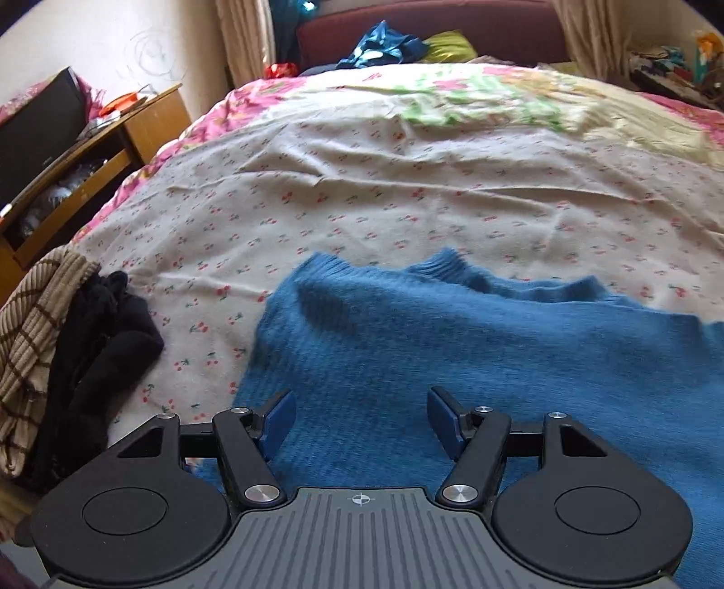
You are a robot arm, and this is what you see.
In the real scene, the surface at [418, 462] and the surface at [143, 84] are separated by 223 centimeters, point to point.
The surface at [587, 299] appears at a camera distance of 20 centimeters.
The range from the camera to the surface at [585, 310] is 19 centimeters.
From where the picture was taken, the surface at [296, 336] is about 23 centimeters away.
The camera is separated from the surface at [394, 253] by 29 centimeters.
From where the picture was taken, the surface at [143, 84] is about 131 centimeters away.
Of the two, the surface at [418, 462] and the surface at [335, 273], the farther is the surface at [335, 273].
